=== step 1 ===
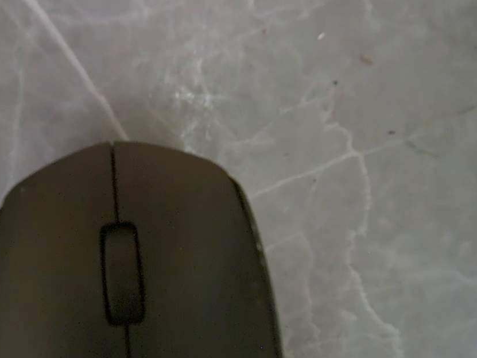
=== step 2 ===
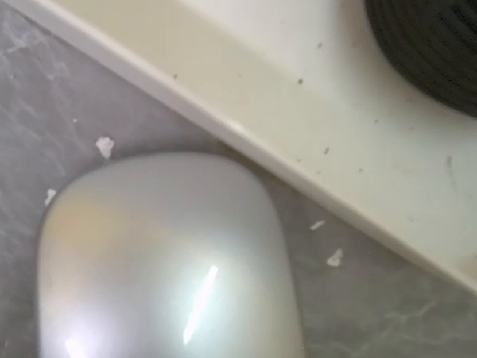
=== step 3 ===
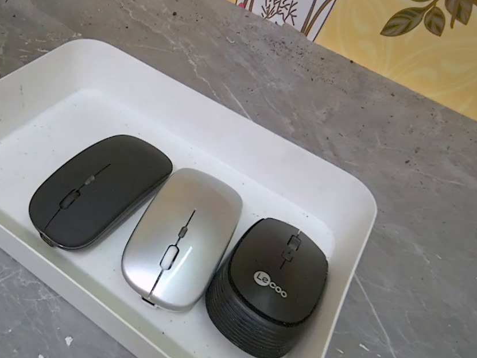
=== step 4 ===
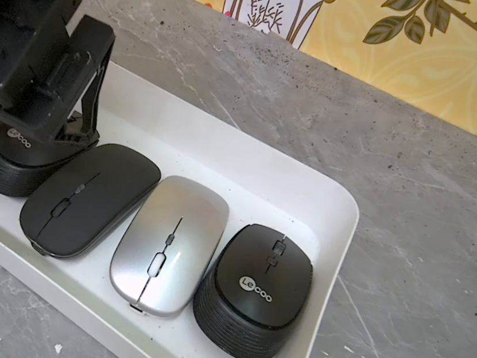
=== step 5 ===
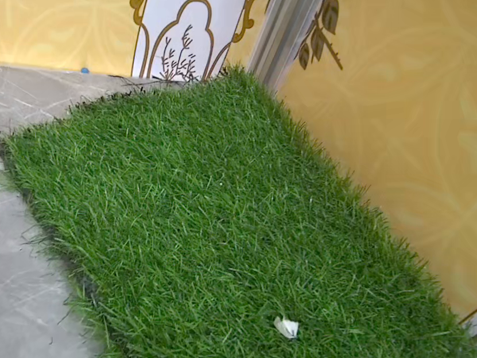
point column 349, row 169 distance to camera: 18.7 inches
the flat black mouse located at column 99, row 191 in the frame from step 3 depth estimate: 10.0 inches
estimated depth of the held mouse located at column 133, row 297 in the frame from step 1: 2.7 inches
